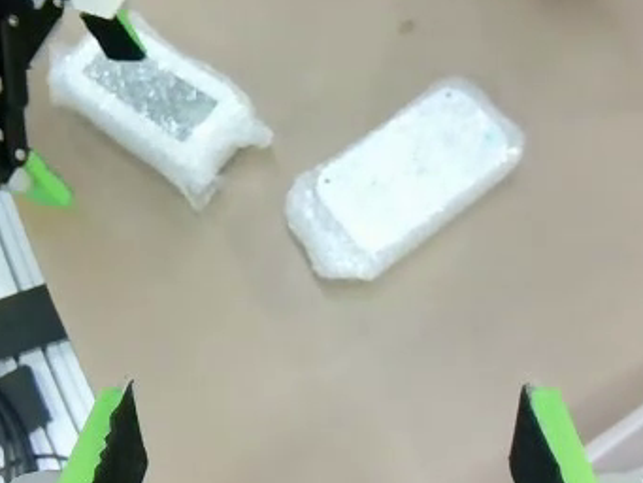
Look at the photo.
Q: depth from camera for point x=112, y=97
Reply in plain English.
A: 50.0 centimeters, roughly.
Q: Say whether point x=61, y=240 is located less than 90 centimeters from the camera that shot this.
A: Yes
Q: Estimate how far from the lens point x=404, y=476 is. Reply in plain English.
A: I'd estimate 44.7 centimeters.
